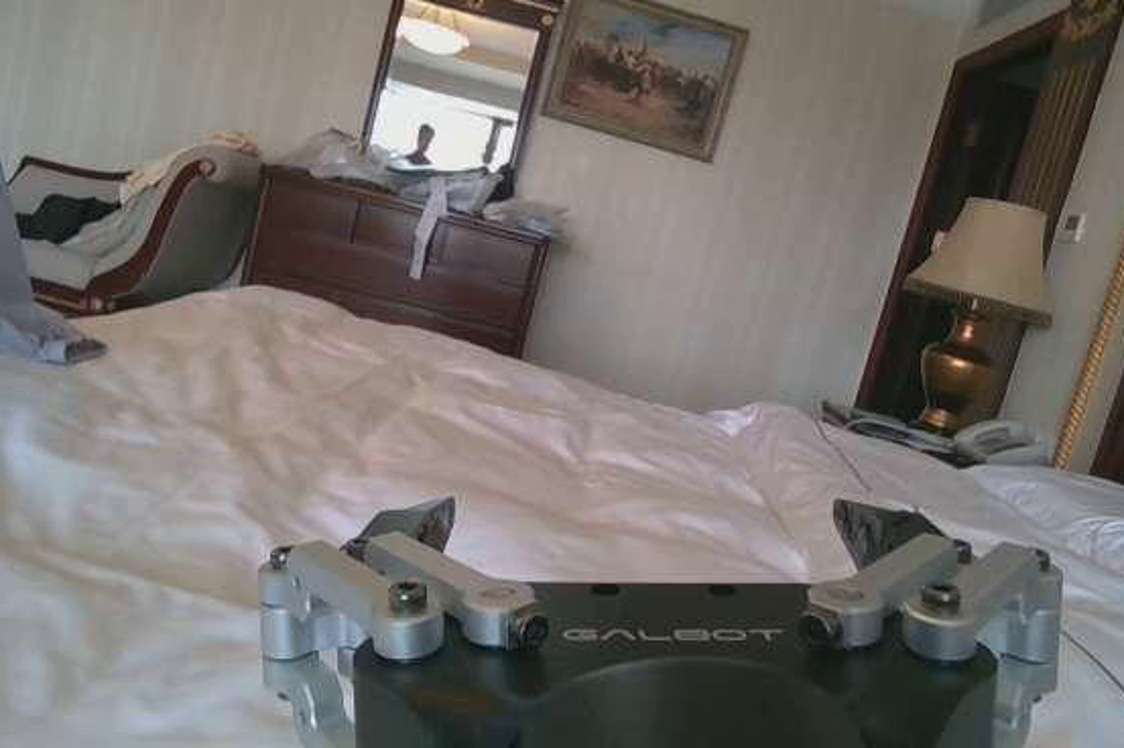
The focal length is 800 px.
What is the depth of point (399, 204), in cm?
317.3
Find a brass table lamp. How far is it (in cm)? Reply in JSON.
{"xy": [988, 265], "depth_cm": 230.6}
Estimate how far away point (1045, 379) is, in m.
2.391
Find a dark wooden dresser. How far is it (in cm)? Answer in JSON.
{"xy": [334, 242], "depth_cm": 318.3}
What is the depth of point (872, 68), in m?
3.661
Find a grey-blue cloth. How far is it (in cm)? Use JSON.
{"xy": [27, 340], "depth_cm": 92.0}
